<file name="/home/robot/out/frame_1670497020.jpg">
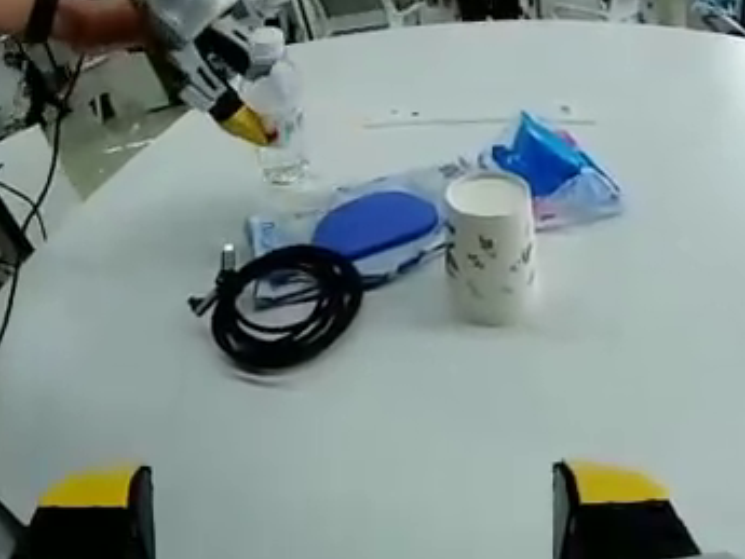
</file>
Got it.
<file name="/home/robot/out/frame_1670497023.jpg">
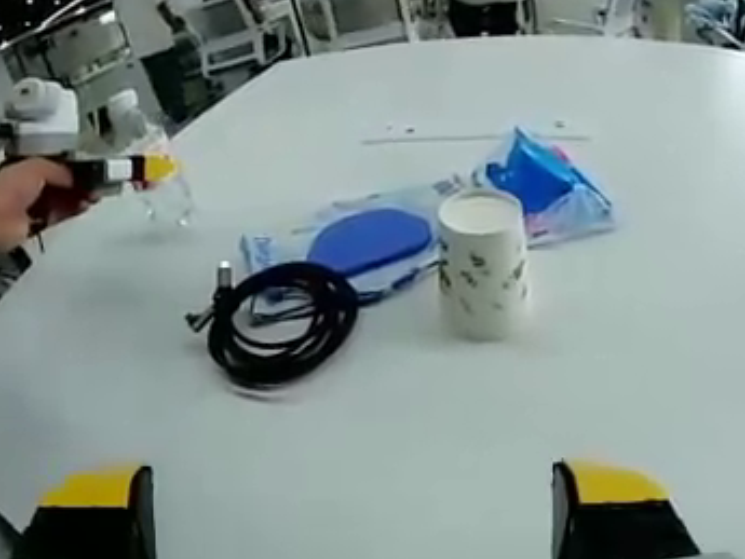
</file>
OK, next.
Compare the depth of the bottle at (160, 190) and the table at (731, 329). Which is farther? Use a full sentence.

Comparing the bottle at (160, 190) with the table at (731, 329), the object at greater depth is the bottle.

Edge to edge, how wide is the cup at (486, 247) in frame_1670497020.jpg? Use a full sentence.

A gripper closing on the cup at (486, 247) in frame_1670497020.jpg needs an opening of about 2.2 inches.

